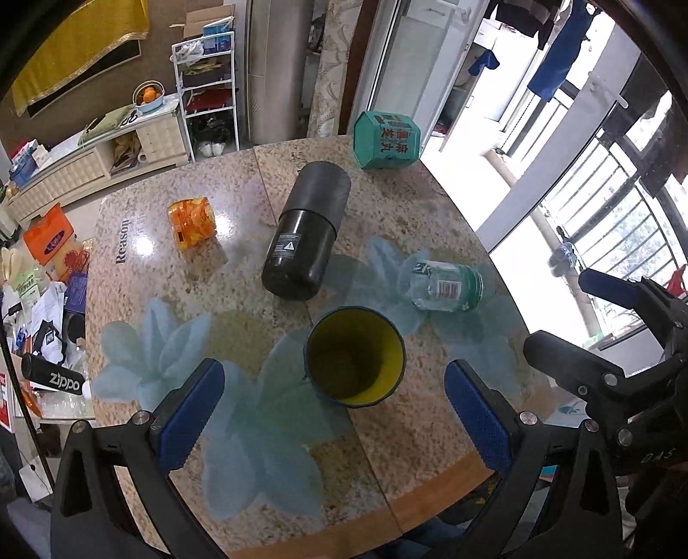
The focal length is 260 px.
<question>Seen from the camera, does reaching the orange packet at pixel (191,222) from its right put the hand between the green lid and the orange packet at pixel (191,222)?</question>
<answer>Yes</answer>
<question>To move the green lid to the centre of the picture, should it be slid left or right?</question>
<answer>Left</answer>
<question>If a wiper moved rightward across the whole photo, which would it pass later, the black flask or the orange packet at pixel (191,222)?</question>
<answer>The black flask</answer>
